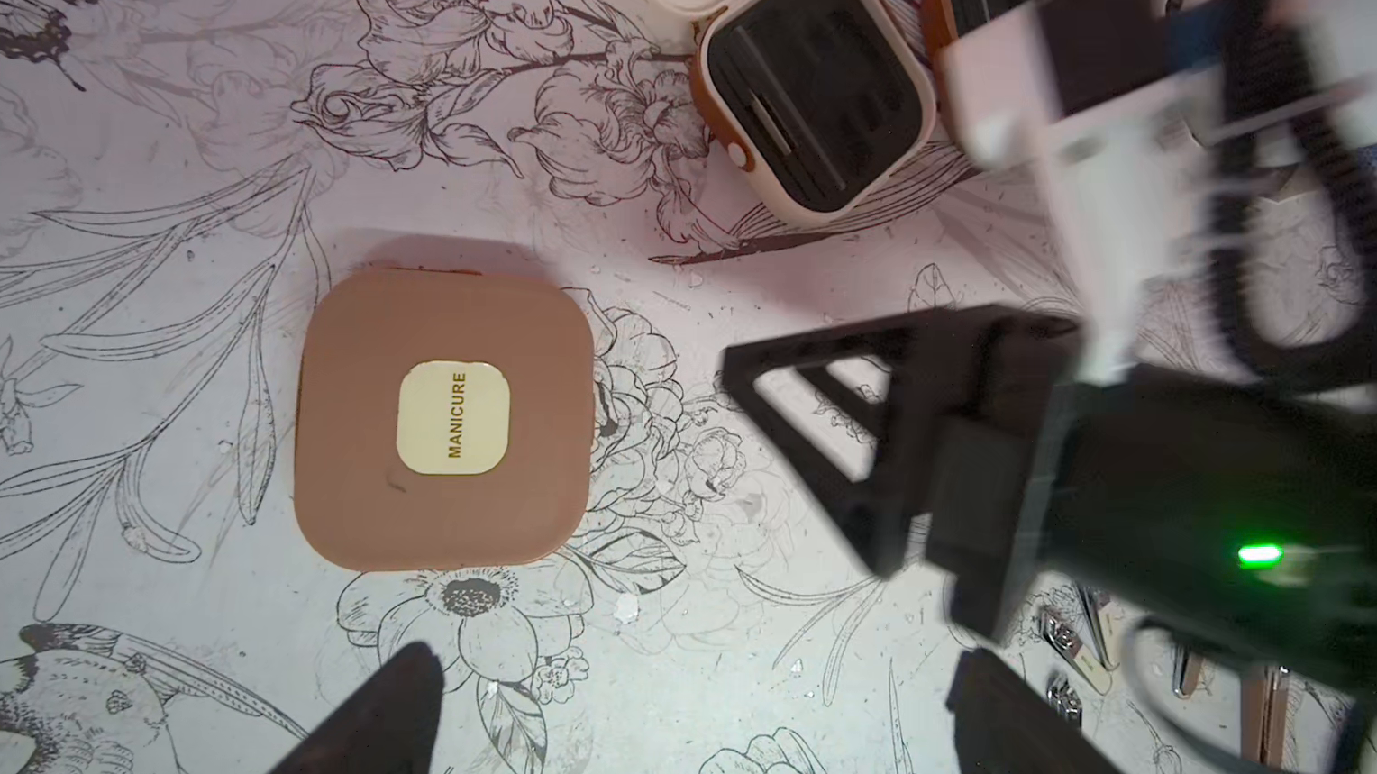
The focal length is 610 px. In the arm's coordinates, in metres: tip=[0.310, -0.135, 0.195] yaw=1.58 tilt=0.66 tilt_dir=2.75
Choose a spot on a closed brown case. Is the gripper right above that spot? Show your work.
Closed brown case: pixel (441, 417)
Spot straight below the gripper: (582, 516)
Gap right in the image ≈ -0.059 m
Gap up in the image ≈ 0.042 m
Image right, in the arm's axes = (cos(yaw), sin(yaw)) = (cos(1.58), sin(1.58)) = (-0.009, 1.000)
Image up, in the arm's axes = (-sin(yaw), cos(yaw)) = (-1.000, -0.009)
Move = gap right * image right + gap up * image up = -0.059 * (-0.009, 1.000) + 0.042 * (-1.000, -0.009) = (-0.041, -0.059) m
New position = tip + move = (0.310, -0.135) + (-0.041, -0.059) = (0.269, -0.194) m
Distance to move = sqrt((-0.041)^2 + (-0.059)^2) = 0.072 m
Lined up (within 0.02 m)? 0.072 >= 0.02, so no
